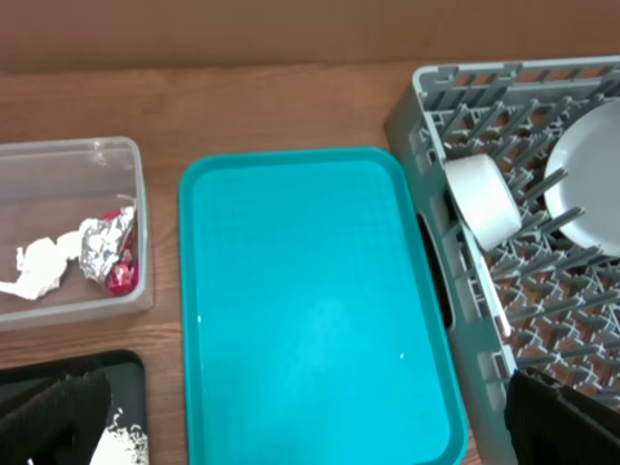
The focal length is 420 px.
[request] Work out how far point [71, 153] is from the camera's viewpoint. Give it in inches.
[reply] ~17.7 in
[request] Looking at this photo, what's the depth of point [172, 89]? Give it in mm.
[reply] ~606 mm
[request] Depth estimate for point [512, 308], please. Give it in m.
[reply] ~0.528 m
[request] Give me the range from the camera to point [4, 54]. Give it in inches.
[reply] ~22.3 in
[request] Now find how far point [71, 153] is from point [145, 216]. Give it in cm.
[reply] ~11.6 cm
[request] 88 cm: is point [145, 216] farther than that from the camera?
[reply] no
